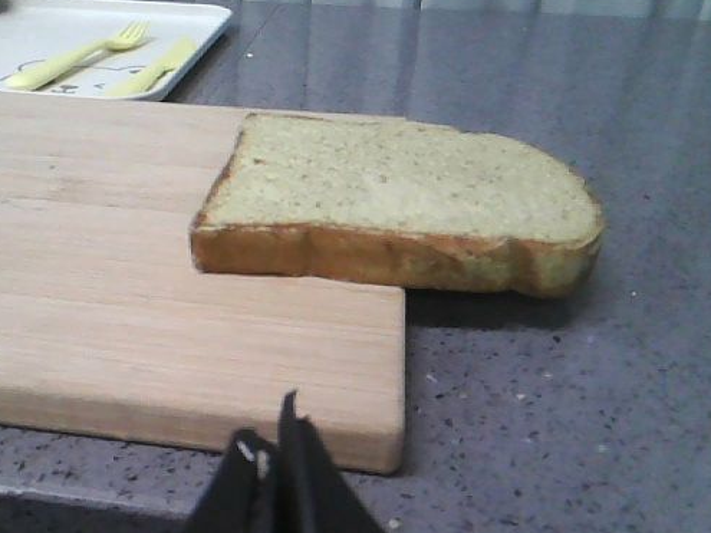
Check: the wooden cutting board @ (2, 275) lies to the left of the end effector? yep
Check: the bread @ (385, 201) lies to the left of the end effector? nope
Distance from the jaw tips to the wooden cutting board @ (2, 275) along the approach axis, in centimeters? 13.0 centimeters
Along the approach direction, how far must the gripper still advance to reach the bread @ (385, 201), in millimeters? 152 millimeters
